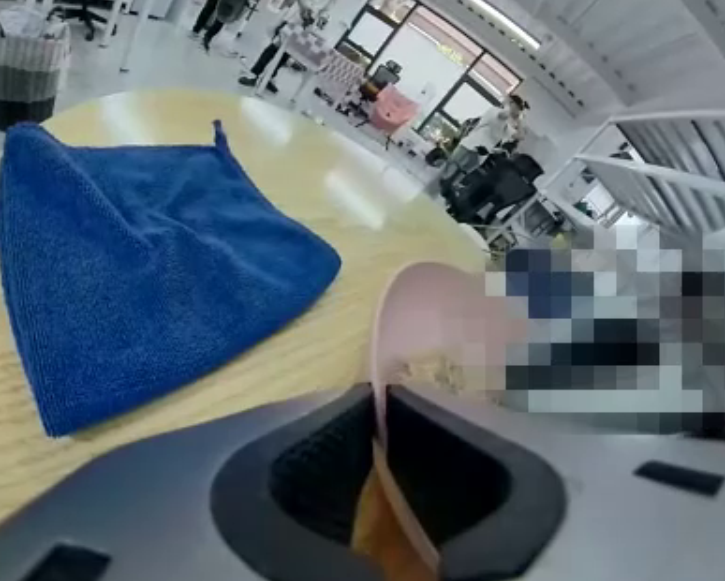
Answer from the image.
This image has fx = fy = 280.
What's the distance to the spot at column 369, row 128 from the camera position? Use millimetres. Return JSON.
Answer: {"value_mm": 4427}
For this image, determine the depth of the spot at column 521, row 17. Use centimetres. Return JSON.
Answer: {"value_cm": 251.2}
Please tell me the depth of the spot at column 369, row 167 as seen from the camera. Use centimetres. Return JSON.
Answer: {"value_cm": 39.2}
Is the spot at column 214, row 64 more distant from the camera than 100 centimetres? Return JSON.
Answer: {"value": true}
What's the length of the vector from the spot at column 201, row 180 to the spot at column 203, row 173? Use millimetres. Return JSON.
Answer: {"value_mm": 9}
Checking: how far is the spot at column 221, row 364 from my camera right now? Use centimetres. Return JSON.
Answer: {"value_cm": 11.6}
